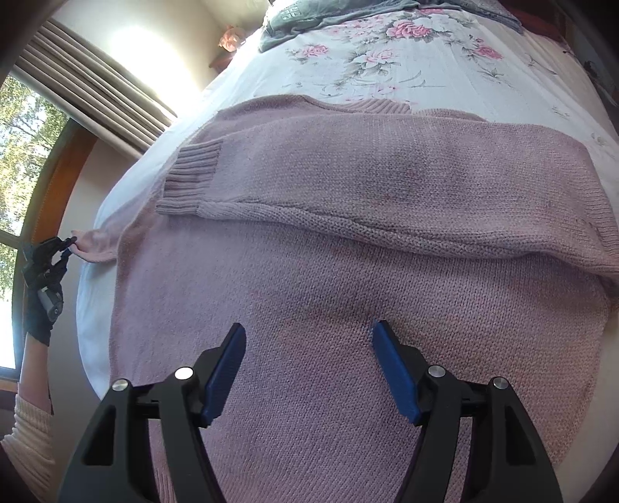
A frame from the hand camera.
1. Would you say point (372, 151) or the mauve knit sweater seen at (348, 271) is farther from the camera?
point (372, 151)
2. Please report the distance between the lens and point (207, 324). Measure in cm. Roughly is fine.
17
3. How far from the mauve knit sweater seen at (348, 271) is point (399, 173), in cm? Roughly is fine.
7
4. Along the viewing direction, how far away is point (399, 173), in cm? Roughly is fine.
14
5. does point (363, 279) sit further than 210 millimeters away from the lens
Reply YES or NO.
NO
